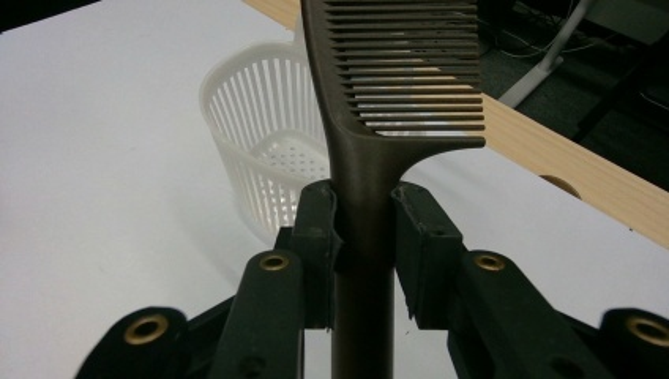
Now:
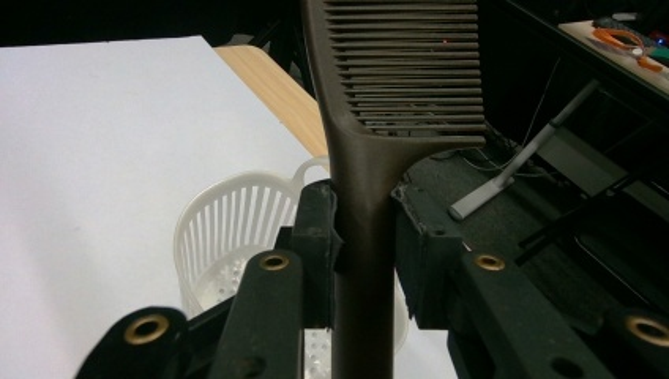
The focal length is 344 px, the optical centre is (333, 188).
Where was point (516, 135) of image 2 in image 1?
[559, 8]
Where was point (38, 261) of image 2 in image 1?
[111, 176]
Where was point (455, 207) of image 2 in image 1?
[500, 101]
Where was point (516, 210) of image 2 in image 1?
[570, 91]
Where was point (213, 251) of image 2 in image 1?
[247, 135]
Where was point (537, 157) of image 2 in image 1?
[586, 23]
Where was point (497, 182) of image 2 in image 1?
[543, 66]
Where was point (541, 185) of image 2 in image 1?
[598, 57]
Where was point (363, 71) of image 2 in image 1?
moved
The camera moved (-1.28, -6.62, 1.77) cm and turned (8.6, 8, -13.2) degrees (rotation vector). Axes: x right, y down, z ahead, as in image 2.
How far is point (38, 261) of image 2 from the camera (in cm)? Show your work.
Same point in image 1: (111, 176)
Lens distortion: small
With the camera's turn undone = (111, 176) rotated by (-8.6, -8, 13.2) degrees = (41, 167)
Parallax in y = 167 - 261 = -94 px
Pixels from centre = 167 - 188 = -21 px
Depth = (focal length · move down - pixels from centre · move ahead) / parallax = (344 · (-6.62) - (-21) · 1.77) / (-94) = (-2277.28 - (-37.17)) / (-94) = -2240.11 / (-94) = 23.8 cm
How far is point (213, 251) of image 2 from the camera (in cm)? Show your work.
Same point in image 1: (247, 135)
Lens distortion: small
With the camera's turn undone = (247, 135) rotated by (-8.6, -8, 13.2) degrees = (205, 161)
Parallax in y = 161 - 251 = -90 px
Pixels from centre = 161 - 188 = -27 px
Depth = (focal length · move down - pixels from centre · move ahead) / parallax = (344 · (-6.62) - (-27) · 1.77) / (-90) = (-2277.28 - (-47.79)) / (-90) = -2229.49 / (-90) = 24.8 cm
